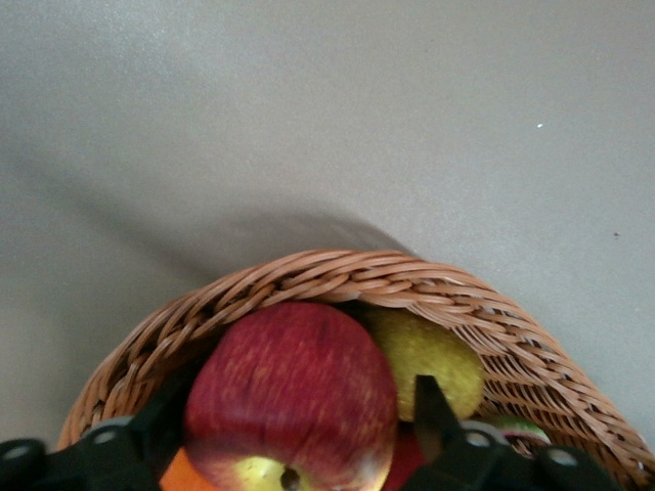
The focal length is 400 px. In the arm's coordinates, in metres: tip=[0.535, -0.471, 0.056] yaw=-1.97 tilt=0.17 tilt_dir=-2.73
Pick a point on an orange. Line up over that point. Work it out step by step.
Orange: pixel (184, 476)
Spot straight below the gripper: (298, 337)
Offset right in the picture ≈ -0.047 m
Offset up in the picture ≈ -0.015 m
Picture right, in the arm's axes = (cos(yaw), sin(yaw)) = (cos(-1.97), sin(-1.97)) = (-0.389, -0.921)
Picture up, in the arm's axes = (-sin(yaw), cos(yaw)) = (0.921, -0.389)
Move = offset right × picture right + offset up × picture up = -0.047 × (-0.389, -0.921) + (-0.015) × (0.921, -0.389) = (0.004, 0.049) m
New position = tip + move = (0.535, -0.471) + (0.004, 0.049) = (0.539, -0.422) m
Distance to move = √(0.004² + 0.049²) = 0.049 m
Lined up already (within 0.02 m)? 0.049 ≥ 0.02, so no
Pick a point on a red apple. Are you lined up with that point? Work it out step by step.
Red apple: pixel (292, 394)
Spot straight below the gripper: (298, 337)
Offset right in the picture ≈ -0.006 m
Offset up in the picture ≈ 0.031 m (measured parallel to the ground, though from here the point appears below the landing spot)
Picture right, in the arm's axes = (cos(yaw), sin(yaw)) = (cos(-1.97), sin(-1.97)) = (-0.389, -0.921)
Picture up, in the arm's axes = (-sin(yaw), cos(yaw)) = (0.921, -0.389)
Move = offset right × picture right + offset up × picture up = -0.006 × (-0.389, -0.921) + 0.031 × (0.921, -0.389) = (0.031, -0.007) m
New position = tip + move = (0.535, -0.471) + (0.031, -0.007) = (0.566, -0.478) m
Distance to move = √(0.031² + (-0.007)²) = 0.032 m
Lined up (within 0.02 m)? 0.032 ≥ 0.02, so no
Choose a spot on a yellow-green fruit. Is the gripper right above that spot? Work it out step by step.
Yellow-green fruit: pixel (425, 358)
Spot straight below the gripper: (298, 337)
Offset right in the picture ≈ 0.050 m
Offset up in the picture ≈ 0.015 m (measured parallel to the ground, though from here the point appears below the landing spot)
Picture right, in the arm's axes = (cos(yaw), sin(yaw)) = (cos(-1.97), sin(-1.97)) = (-0.389, -0.921)
Picture up, in the arm's axes = (-sin(yaw), cos(yaw)) = (0.921, -0.389)
Move = offset right × picture right + offset up × picture up = 0.050 × (-0.389, -0.921) + 0.015 × (0.921, -0.389) = (-0.006, -0.052) m
New position = tip + move = (0.535, -0.471) + (-0.006, -0.052) = (0.529, -0.523) m
Distance to move = √((-0.006)² + (-0.052)²) = 0.052 m
Lined up (within 0.02 m)? 0.052 ≥ 0.02, so no
